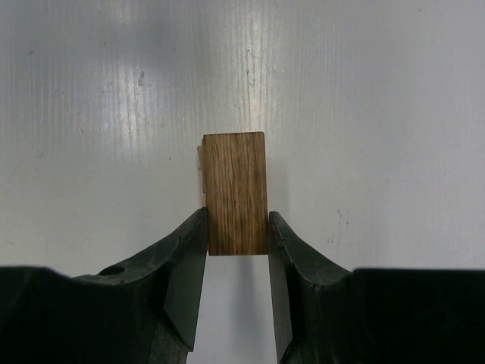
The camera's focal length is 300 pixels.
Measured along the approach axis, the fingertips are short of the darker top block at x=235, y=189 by 0.7 cm.
